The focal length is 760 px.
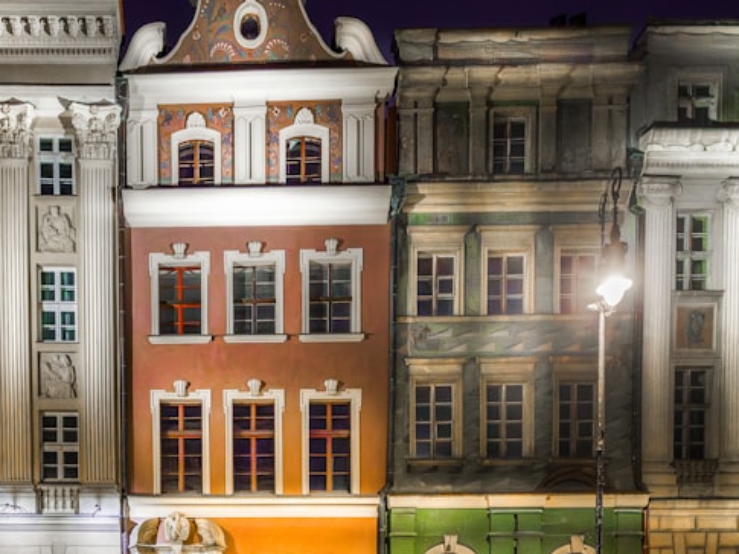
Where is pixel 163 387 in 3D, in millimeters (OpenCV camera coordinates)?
(-5722, 3063, 20416)

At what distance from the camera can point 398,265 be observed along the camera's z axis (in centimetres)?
2118

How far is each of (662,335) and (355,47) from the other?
37.4ft

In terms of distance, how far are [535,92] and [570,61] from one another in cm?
119

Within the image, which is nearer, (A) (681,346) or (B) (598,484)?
(B) (598,484)

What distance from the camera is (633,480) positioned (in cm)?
2164

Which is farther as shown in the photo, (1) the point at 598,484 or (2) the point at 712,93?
(2) the point at 712,93

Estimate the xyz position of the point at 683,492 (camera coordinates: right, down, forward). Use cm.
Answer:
(839, 588, 2178)

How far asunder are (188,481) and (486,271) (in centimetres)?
1011

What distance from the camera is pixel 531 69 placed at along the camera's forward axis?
69.5 ft

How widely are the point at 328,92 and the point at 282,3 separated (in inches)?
108

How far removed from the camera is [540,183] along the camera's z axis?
834 inches

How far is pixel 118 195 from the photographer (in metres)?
20.3

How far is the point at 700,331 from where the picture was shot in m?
22.1

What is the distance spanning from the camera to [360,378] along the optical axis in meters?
21.0

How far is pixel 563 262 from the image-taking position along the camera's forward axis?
21619 millimetres

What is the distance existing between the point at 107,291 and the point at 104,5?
305 inches

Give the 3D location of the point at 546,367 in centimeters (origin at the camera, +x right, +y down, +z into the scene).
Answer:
(470, 248, 2142)

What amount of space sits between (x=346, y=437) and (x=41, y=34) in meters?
14.0

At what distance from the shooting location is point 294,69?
2051cm
